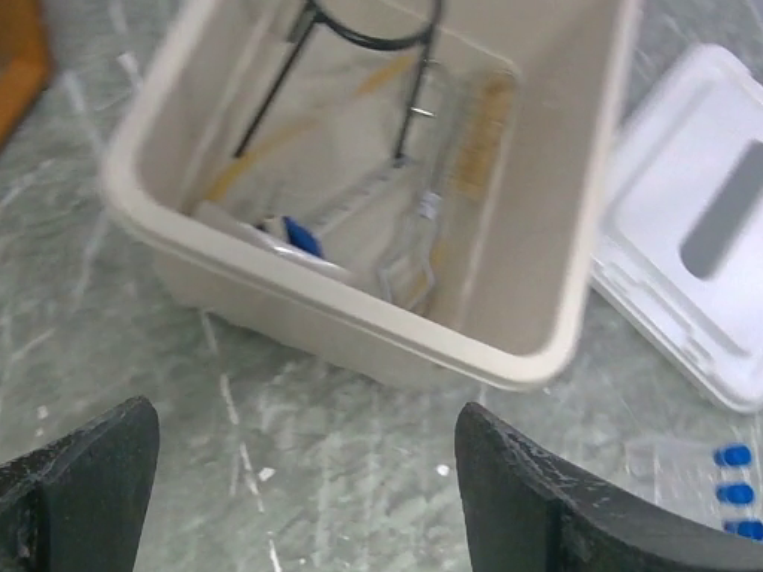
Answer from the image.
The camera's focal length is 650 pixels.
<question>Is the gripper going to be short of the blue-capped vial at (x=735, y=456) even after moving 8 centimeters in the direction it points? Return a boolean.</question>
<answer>True</answer>
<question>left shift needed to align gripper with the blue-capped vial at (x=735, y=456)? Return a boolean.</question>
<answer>False</answer>
